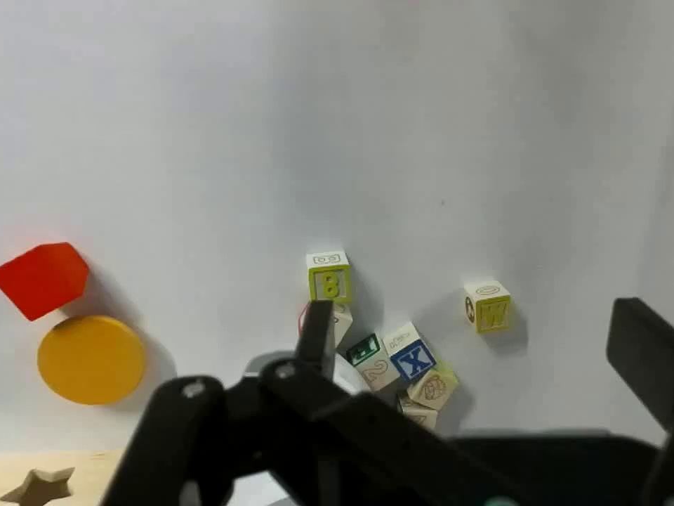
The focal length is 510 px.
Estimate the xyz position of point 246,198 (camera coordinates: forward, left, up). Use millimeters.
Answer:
(379, 65, 39)

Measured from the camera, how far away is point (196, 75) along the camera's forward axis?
0.351 metres

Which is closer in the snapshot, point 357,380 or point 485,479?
point 485,479

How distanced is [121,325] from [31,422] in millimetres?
121

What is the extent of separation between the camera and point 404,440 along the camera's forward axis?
85 mm

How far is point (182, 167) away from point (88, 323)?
0.430ft

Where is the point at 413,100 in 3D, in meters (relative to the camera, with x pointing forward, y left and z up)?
(0.365, -0.055, 0.109)

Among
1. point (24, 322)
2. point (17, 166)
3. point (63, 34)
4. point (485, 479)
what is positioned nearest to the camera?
point (485, 479)

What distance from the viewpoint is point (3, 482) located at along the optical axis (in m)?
0.404

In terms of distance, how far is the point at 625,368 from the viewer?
0.471 feet

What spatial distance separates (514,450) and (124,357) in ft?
1.169

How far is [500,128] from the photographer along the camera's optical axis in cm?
37.5

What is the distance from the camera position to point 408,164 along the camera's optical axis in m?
0.379

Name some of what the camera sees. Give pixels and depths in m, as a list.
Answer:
- lettered cubes [413,359]: 0.405 m

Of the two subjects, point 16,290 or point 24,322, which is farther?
point 24,322

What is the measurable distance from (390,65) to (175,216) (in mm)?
186

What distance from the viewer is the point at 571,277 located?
1.377ft

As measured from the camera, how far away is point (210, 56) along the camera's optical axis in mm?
348
